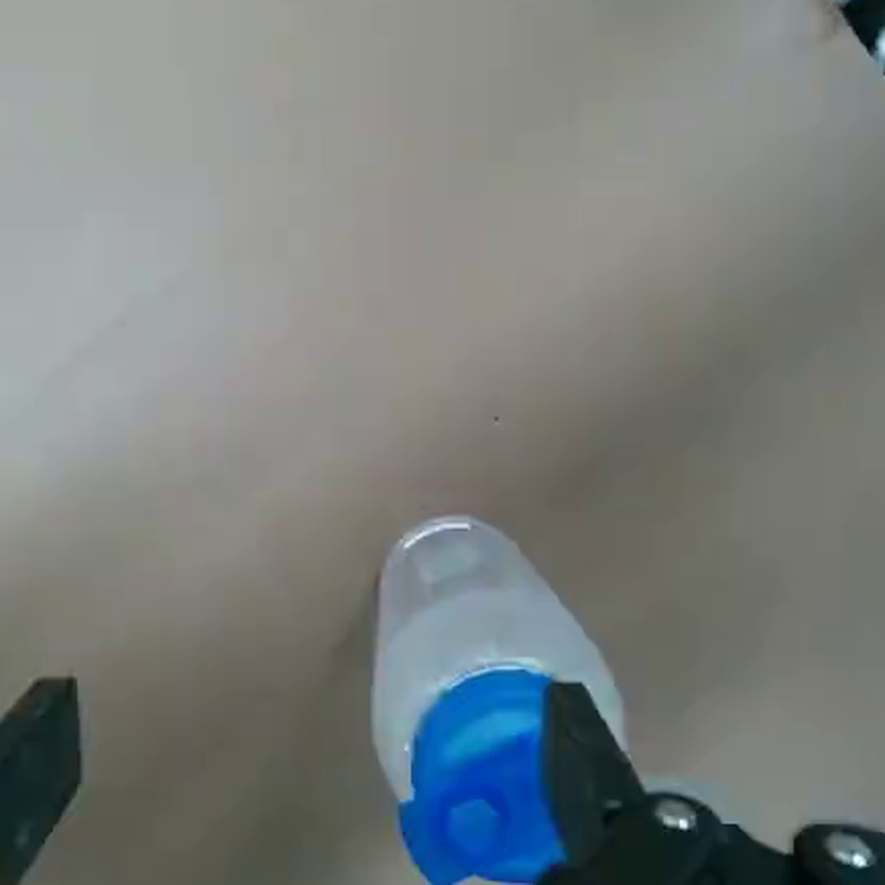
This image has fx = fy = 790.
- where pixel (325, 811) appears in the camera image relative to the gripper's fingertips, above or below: below
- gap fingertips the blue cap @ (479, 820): 10 centimeters
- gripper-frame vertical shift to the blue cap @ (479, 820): 7 centimeters down
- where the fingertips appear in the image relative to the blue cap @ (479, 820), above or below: above
